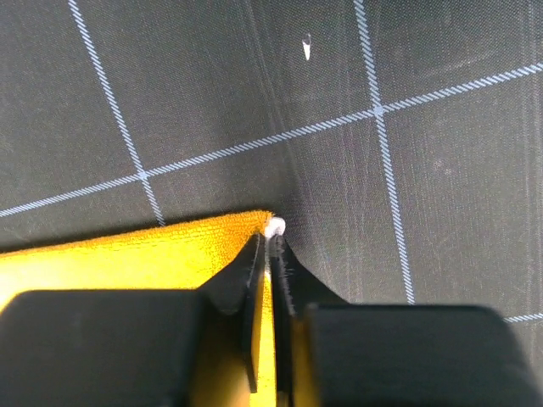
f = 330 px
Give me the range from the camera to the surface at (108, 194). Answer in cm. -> ~15.6 cm
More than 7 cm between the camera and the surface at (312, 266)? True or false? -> true
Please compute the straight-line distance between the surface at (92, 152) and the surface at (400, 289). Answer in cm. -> ~15.4 cm
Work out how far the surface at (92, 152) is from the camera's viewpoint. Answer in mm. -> ~149 mm
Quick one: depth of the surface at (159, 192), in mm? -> ~152 mm
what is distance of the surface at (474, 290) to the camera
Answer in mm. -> ~150 mm
